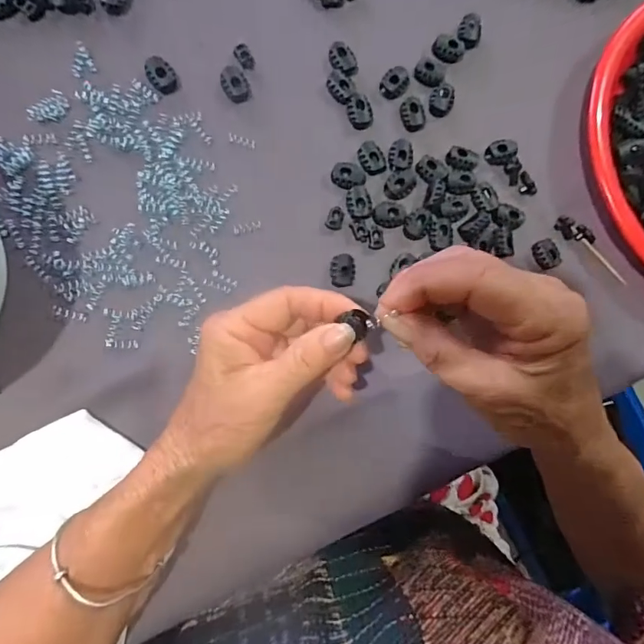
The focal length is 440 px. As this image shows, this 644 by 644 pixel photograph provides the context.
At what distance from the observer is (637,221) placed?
0.31m

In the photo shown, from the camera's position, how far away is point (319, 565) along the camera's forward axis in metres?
0.30

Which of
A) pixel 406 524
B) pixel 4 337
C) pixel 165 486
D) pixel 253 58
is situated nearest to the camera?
pixel 165 486

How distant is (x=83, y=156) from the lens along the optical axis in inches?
11.04

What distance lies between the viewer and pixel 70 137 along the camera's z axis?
0.28 metres

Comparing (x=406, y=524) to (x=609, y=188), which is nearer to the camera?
(x=609, y=188)

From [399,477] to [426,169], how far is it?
0.21m

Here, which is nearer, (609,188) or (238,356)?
(238,356)

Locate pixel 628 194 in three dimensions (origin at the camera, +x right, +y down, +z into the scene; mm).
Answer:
(225, -94, 320)

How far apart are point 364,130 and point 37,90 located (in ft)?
0.71

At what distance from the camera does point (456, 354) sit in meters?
0.19

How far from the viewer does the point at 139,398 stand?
0.27 meters

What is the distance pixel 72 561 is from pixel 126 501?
0.121 ft

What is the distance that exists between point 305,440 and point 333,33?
0.29m

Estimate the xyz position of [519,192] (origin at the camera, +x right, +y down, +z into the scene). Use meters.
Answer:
(0.147, -0.097, 0.325)

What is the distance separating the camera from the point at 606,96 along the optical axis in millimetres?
316

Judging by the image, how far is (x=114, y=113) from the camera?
0.935 feet

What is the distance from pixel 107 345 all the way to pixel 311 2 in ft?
0.92

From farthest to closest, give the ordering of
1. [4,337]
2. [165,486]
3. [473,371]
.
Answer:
[4,337] > [165,486] > [473,371]

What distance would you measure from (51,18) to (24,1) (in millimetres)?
16

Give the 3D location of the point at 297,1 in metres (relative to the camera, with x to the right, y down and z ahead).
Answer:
(-0.018, -0.232, 0.315)

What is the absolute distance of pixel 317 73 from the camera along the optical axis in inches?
12.18

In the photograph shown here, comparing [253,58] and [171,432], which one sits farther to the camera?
[253,58]
